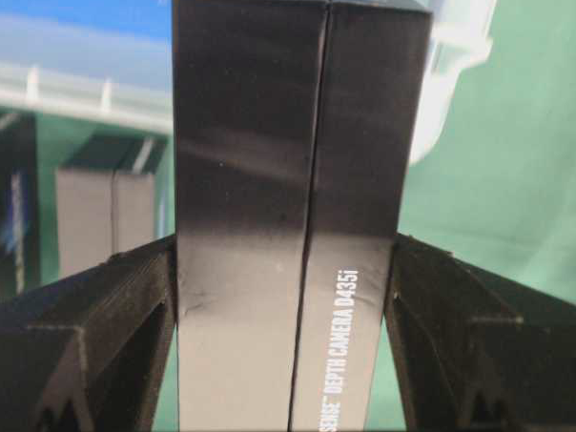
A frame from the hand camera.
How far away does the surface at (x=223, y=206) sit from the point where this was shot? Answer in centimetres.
13
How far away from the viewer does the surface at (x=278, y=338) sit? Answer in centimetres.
15
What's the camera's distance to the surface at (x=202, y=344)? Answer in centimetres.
15
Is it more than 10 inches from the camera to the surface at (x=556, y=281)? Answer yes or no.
yes
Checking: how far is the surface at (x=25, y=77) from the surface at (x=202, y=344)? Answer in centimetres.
17
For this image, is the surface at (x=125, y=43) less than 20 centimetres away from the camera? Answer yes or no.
no
